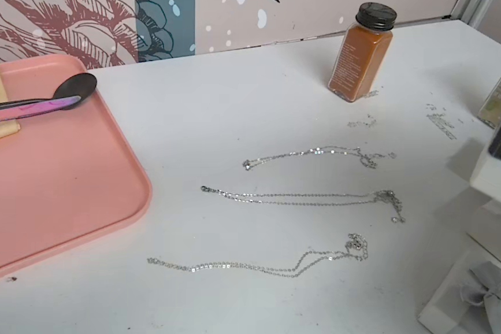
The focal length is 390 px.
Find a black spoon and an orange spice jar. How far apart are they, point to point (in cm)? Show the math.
Black spoon: at (80, 85), depth ≈ 44.0 cm
Orange spice jar: at (368, 34), depth ≈ 44.7 cm
Offset across the image ≈ 33.4 cm
Depth offset = 44.7 − 44.0 = 0.7 cm
Distance = √(offset across the image² + depth offset²) = √(33.4² + 0.7²) = 33.4 cm
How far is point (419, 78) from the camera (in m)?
0.560
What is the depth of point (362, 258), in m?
0.336
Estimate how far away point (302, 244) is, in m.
0.339
